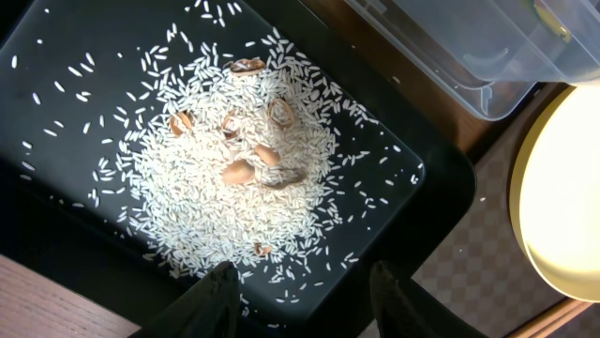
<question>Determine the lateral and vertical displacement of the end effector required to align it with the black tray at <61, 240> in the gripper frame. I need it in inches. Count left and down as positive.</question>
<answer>(+5.3, +1.5)</answer>
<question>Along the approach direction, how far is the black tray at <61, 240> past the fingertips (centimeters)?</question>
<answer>6.4</answer>
